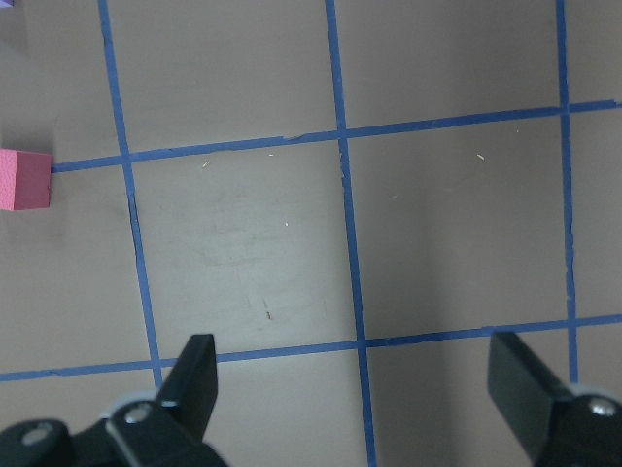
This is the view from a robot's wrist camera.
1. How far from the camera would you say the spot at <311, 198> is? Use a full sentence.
The spot at <311, 198> has a depth from the camera of 506 mm.
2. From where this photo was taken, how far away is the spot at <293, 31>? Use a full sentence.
The camera sees the spot at <293, 31> at a depth of 484 mm.
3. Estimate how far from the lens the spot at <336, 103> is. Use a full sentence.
The range from the camera to the spot at <336, 103> is 493 mm.
